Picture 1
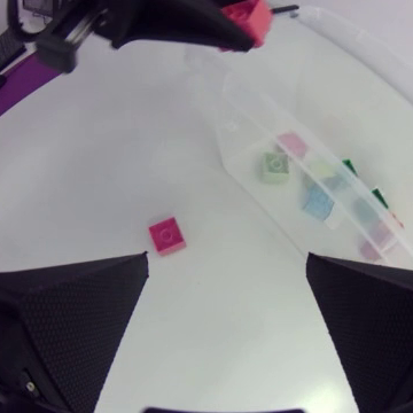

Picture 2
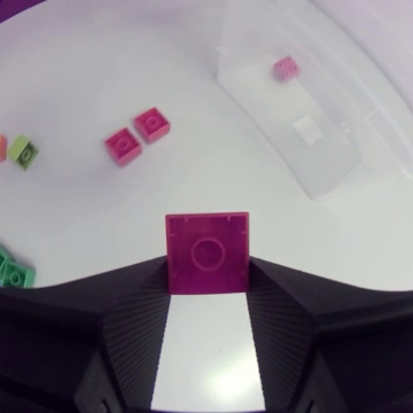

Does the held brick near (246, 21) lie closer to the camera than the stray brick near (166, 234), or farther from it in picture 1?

closer

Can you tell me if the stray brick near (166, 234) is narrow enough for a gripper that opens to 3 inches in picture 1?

Yes.

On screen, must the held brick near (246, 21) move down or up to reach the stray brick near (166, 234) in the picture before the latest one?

down

